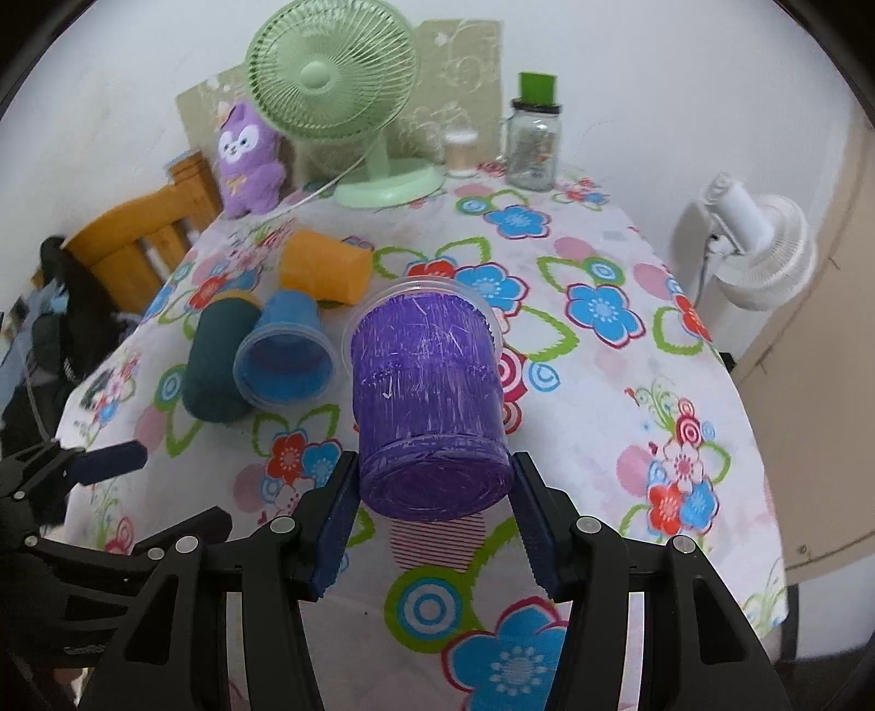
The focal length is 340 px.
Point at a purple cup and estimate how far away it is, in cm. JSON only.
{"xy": [430, 394], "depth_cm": 10.4}
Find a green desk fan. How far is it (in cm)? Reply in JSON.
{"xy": [350, 110], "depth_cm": 28.7}
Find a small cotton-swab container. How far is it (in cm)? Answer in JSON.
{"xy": [462, 153], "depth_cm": 45.1}
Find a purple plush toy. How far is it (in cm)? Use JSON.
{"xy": [246, 159], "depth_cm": 40.5}
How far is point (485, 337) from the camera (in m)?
0.128
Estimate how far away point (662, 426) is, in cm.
21.3
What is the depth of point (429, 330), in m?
0.118
